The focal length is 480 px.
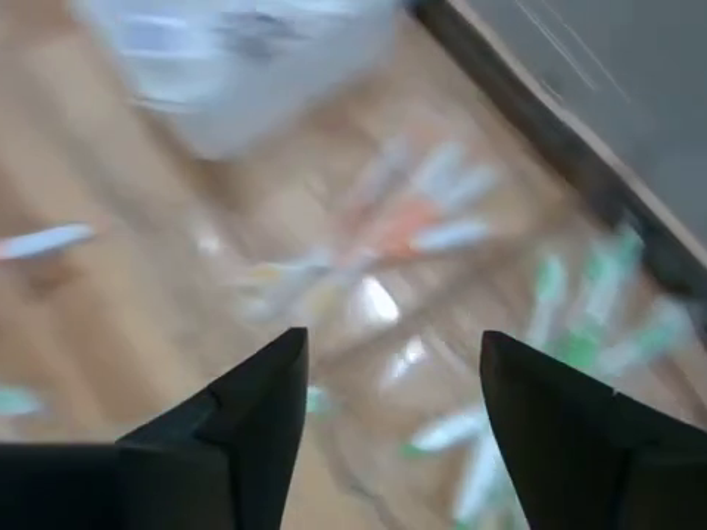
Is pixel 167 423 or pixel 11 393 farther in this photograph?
pixel 11 393

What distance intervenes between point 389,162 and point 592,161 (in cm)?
14.7

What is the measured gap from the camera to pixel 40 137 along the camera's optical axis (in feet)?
1.136

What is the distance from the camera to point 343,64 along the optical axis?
34.1 centimetres

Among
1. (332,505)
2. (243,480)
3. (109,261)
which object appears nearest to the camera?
(243,480)

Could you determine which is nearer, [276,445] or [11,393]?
[276,445]

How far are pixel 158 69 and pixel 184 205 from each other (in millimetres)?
91

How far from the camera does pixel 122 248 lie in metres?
0.326

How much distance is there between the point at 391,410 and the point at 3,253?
0.929 ft

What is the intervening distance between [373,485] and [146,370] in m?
0.161

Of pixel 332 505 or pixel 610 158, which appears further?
pixel 610 158

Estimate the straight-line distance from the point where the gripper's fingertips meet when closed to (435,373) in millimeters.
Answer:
210

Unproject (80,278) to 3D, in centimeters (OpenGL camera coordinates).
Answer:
(-18.5, -0.9, -32.0)

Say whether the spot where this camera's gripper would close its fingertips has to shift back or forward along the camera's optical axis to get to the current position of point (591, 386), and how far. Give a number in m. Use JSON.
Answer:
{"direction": "back", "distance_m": 0.033}

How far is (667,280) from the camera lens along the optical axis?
0.326m

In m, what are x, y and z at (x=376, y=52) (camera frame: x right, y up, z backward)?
(0.017, 0.158, -0.353)

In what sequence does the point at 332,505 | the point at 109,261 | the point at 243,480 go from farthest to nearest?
1. the point at 109,261
2. the point at 332,505
3. the point at 243,480

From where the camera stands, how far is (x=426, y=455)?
0.296m

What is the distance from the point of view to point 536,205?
0.338 meters

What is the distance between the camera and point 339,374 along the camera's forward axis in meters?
0.307

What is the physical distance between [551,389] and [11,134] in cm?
40.9

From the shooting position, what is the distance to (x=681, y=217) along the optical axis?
0.339 meters

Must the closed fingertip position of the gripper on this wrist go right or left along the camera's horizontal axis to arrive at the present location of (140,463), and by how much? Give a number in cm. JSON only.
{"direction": "left", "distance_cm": 2.7}

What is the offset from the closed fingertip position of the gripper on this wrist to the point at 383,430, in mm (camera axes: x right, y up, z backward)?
(9, -85, -190)

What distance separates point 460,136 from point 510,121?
4.0 centimetres

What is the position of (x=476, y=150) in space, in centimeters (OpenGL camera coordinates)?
(8.9, 8.3, -34.7)

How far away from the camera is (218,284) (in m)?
0.321
